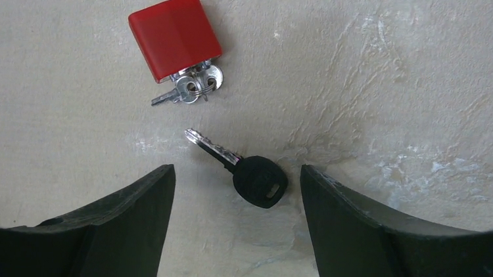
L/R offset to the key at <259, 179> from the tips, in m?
0.012 m to the right

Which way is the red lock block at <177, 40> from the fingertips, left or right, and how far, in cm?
2.6 cm to the left

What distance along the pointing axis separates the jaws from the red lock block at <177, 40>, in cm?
3.1 cm

